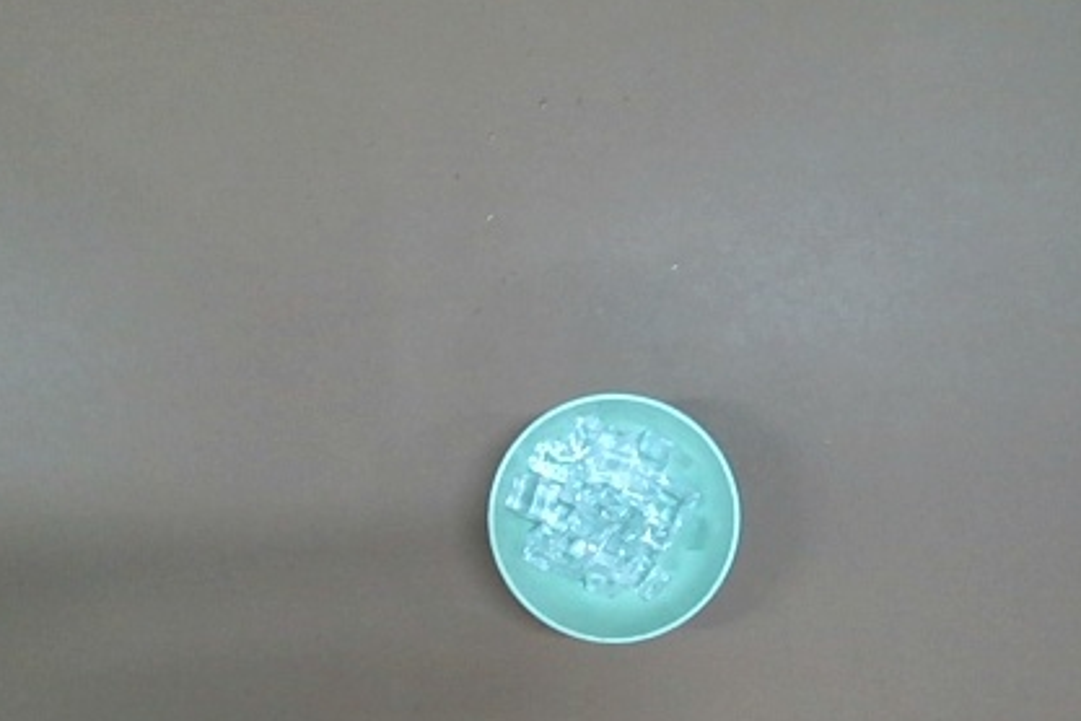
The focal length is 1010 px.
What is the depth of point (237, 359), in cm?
58.1
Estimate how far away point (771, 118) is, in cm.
56.5
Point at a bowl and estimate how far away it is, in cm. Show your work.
Location: (698, 556)
Edge pixels: (488, 518), (740, 518)
Span in pixels = 740 - 488 = 252 px
Physical span: about 13.8 cm
Depth = focal length * physical span / span in pixels = 1010 * 13.8 / 252 = 55.3 cm
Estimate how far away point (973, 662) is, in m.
0.60
